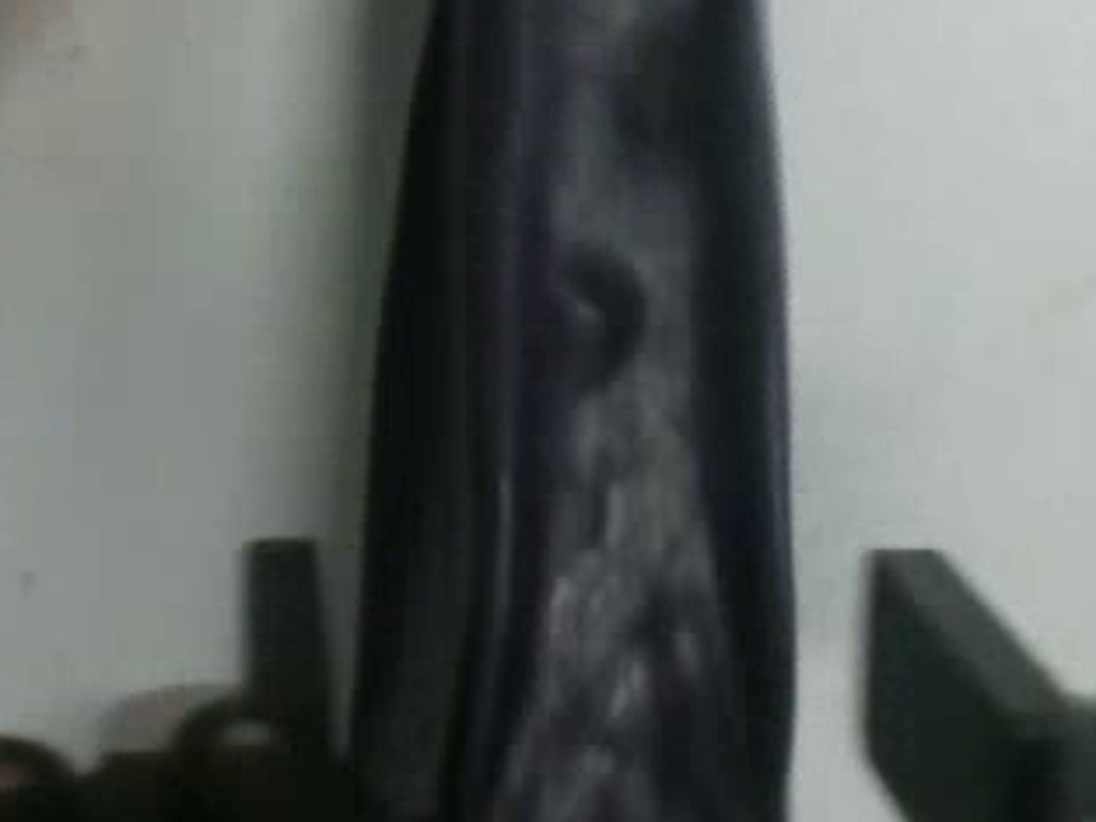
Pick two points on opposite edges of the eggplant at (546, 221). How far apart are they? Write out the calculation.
True span ≈ 4.1 cm
Edge pixels: (401, 214), (782, 233)
Apparent span = √((782 - 401)² + (233 - 214)²) = 381 px
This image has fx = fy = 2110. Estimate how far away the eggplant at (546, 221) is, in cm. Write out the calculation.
Depth = focal length · true span / apparent span = 2110 · 4.1 / 381 = 22.7 cm
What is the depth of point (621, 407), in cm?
21.7
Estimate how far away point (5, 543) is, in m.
0.24
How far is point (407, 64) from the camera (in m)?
0.25
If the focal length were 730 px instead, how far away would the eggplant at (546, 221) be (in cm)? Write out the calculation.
Depth = focal length · true span / apparent span = 730 · 4.1 / 381 = 7.9 cm
